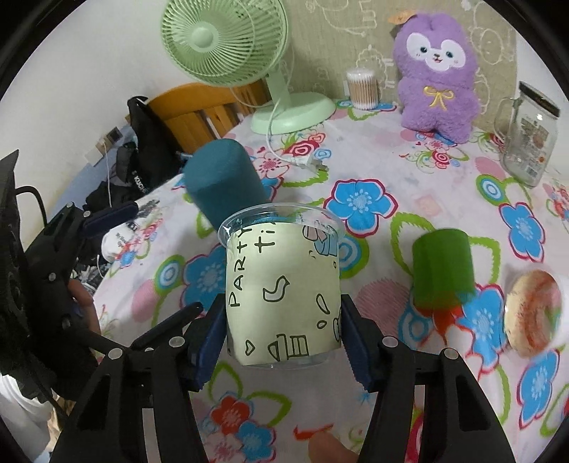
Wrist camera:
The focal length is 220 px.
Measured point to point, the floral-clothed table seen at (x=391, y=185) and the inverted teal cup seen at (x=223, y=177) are 18.2 cm apart.
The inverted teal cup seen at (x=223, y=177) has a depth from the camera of 14.0 cm.
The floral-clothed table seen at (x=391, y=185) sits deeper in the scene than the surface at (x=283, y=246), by 12.5 cm.
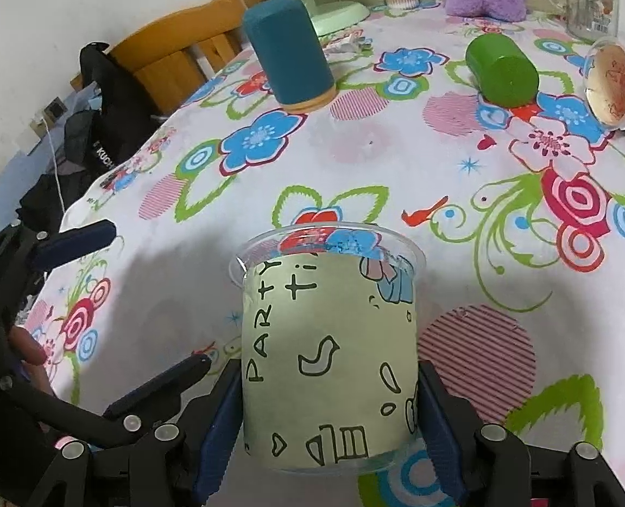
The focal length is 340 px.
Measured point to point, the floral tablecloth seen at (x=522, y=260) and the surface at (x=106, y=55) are 116.1 cm apart.
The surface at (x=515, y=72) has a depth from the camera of 18.6 cm.
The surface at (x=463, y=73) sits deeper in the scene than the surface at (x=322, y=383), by 17.4 cm.
